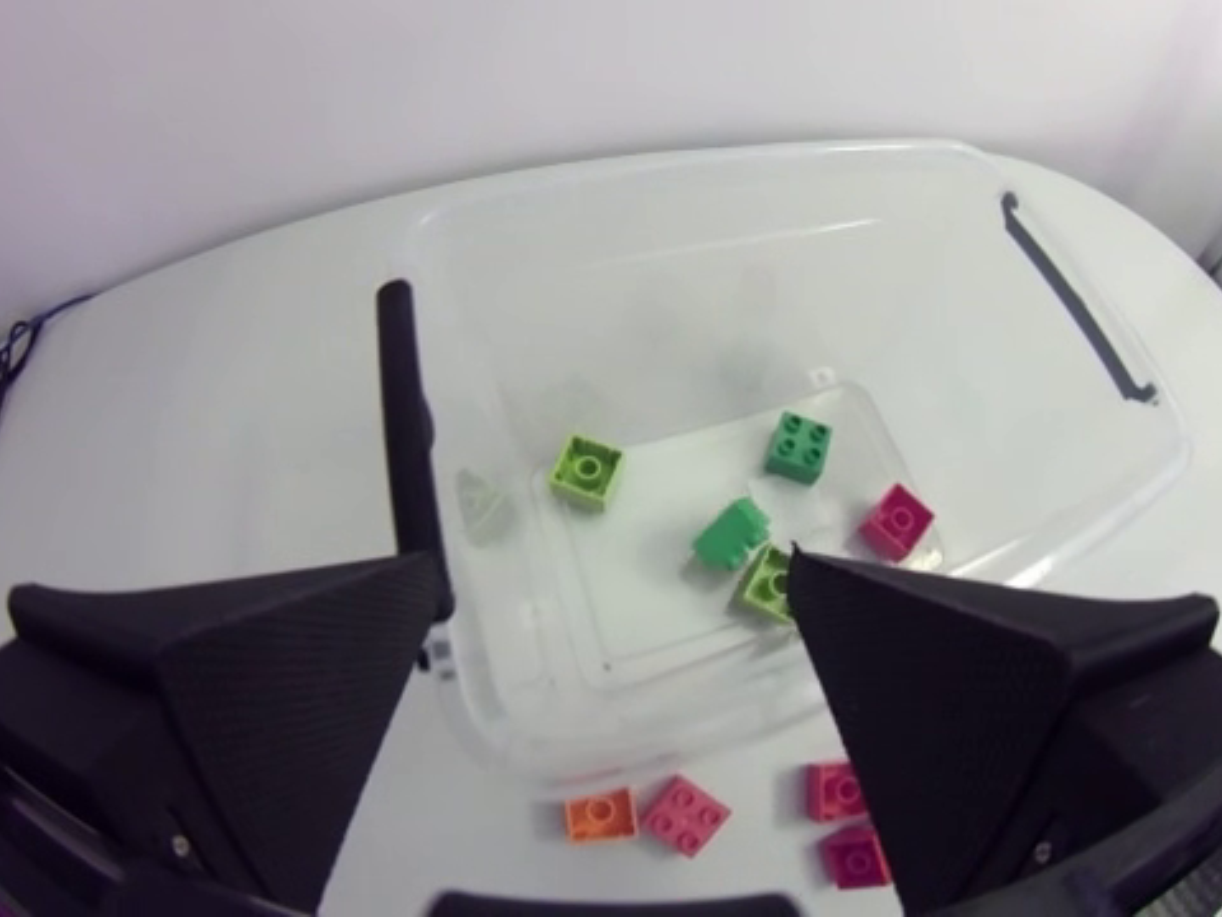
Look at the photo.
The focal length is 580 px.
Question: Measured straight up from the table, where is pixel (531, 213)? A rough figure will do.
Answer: 168 mm.

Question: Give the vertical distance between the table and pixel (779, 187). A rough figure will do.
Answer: 161 mm.

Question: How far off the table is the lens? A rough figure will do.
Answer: 304 mm.

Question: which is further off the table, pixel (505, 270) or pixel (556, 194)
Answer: Pixel (556, 194).

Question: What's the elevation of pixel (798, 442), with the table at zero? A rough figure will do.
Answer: 20 mm.

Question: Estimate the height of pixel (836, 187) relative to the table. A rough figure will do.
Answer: 159 mm.

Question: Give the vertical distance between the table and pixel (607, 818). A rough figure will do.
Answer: 19 mm.

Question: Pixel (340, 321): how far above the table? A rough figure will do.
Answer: 0 mm.

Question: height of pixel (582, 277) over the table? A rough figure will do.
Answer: 134 mm.

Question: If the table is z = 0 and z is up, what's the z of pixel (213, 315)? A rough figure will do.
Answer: 0 mm.

